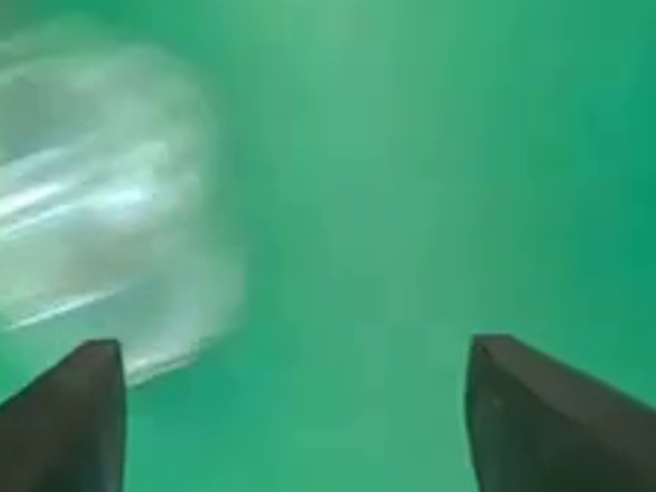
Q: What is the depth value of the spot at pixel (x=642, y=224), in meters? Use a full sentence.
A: From the lens, the spot at pixel (x=642, y=224) is about 0.274 meters away.
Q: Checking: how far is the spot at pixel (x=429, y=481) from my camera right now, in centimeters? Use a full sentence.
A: The spot at pixel (x=429, y=481) lies at roughly 24.7 centimeters from the camera.
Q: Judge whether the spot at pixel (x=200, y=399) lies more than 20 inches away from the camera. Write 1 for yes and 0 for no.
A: 0
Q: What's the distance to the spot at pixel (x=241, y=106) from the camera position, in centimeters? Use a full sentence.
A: The camera is separated from the spot at pixel (x=241, y=106) by 30.5 centimeters.
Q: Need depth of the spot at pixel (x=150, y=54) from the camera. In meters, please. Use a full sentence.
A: Along the camera's viewing axis, the spot at pixel (x=150, y=54) is 0.318 meters out.
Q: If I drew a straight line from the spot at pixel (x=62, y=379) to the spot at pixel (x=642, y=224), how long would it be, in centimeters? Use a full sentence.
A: The real-world distance between the spot at pixel (x=62, y=379) and the spot at pixel (x=642, y=224) is approximately 21.4 centimeters.
